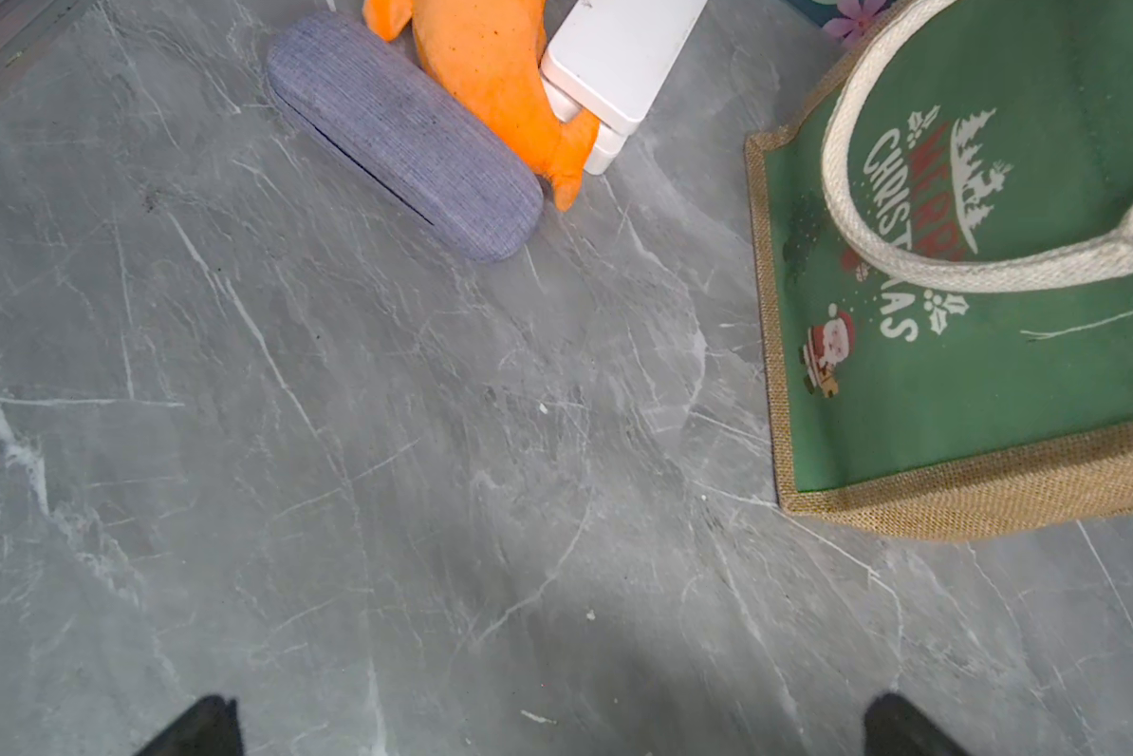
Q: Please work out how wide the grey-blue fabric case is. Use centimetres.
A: 5.9
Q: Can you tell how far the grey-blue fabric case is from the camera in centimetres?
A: 32.2
